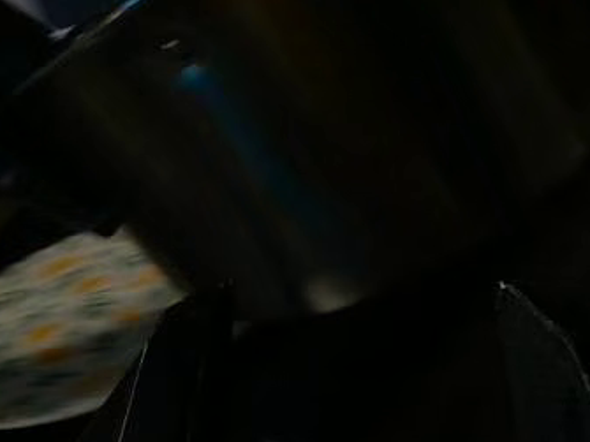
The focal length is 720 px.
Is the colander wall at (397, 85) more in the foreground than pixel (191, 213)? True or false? true
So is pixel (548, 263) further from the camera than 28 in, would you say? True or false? false
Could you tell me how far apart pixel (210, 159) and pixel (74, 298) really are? 209 mm
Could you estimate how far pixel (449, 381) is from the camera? 241 mm
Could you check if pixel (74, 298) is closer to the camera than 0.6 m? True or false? true
